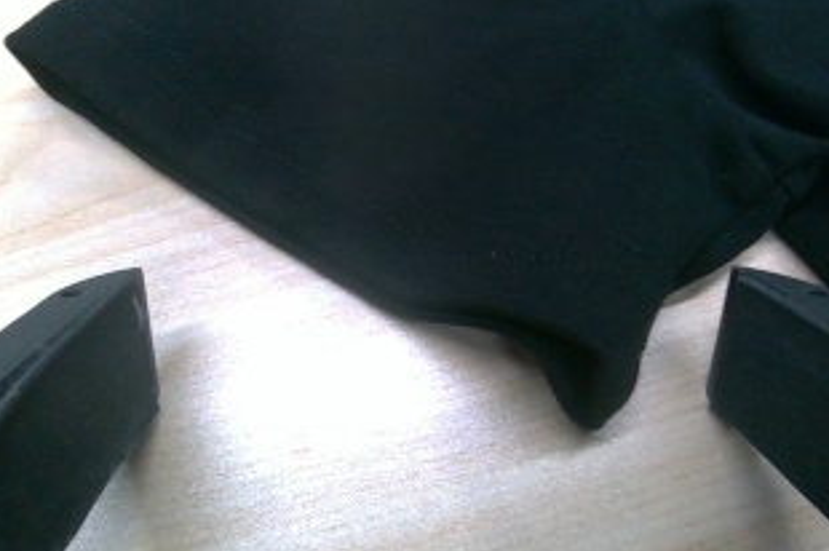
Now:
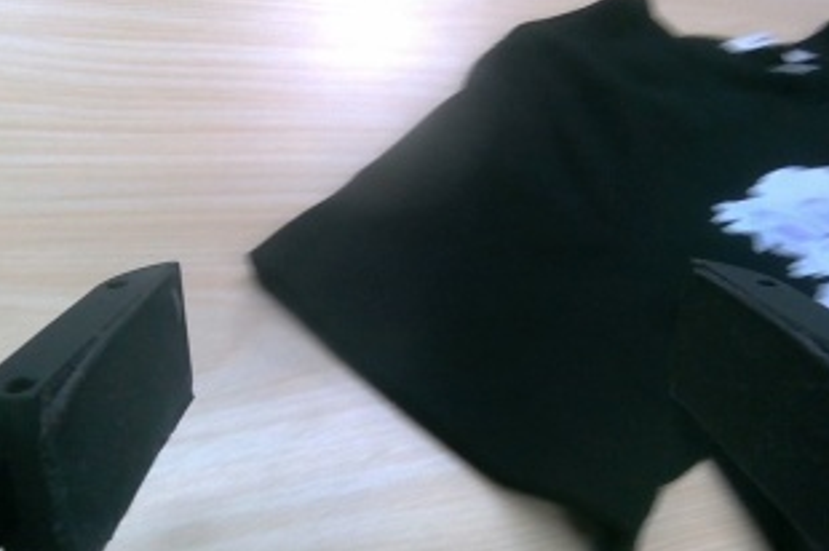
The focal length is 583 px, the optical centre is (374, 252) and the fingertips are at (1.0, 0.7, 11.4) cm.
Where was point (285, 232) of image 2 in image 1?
[74, 11]
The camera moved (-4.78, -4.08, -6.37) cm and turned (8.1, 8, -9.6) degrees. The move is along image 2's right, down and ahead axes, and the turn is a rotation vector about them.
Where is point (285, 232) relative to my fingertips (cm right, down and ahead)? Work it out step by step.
Same point in image 1: (74, 11)
Lens distortion: small
Corrected for the turn = (74, 11) rotated by (-8.1, -8, 9.6) degrees = (24, 34)
Shift in x = 24 - 285 = -261 px
Pixels from centre = 24 - 374 = -350 px
Depth = (focal length * move right - pixels from centre * move ahead) / shift = (583 * (-4.78) - (-350) * (-6.37)) / (-261) = (-2786.74 - 2229.5) / (-261) = -5016.24 / (-261) = 19.2 cm
Right of the camera = (x - centre x) * depth / focal length = (285 - 374) * 19.2 / 583 = -2.9 cm
Down from the camera = (y - centre y) * depth / focal length = (232 - 252) * 19.2 / 583 = -0.7 cm
Offset = (right, down, depth) - fingertips = (-2.9, -0.7, 19.2) - (1.0, 0.7, 11.4) = (-3.9, -1.4, 7.8) cm
Is that point where the fingertips would close? no
